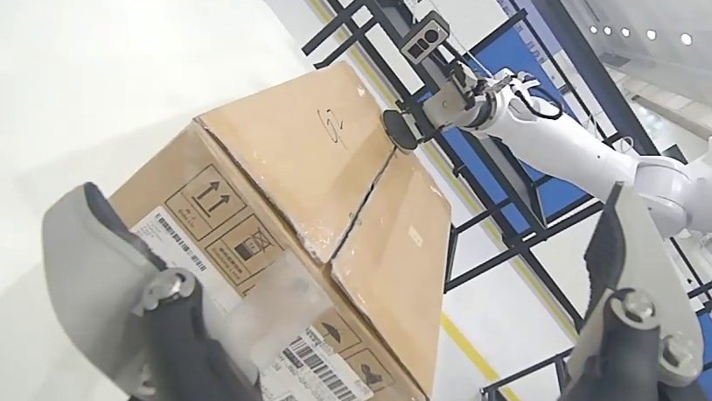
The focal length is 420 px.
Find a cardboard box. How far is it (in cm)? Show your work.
Location: (298, 167)
Opposite edges: (211, 111), (432, 384)
Span in the image = √((432 - 211)² + (384 - 111)²) = 351 px
Actual span ≈ 23.2 cm
Depth = focal length · actual span / span in the image = 420 · 23.2 / 351 = 27.8 cm
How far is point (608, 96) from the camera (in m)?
1.052
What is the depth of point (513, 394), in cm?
201.3
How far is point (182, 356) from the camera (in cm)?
7.3
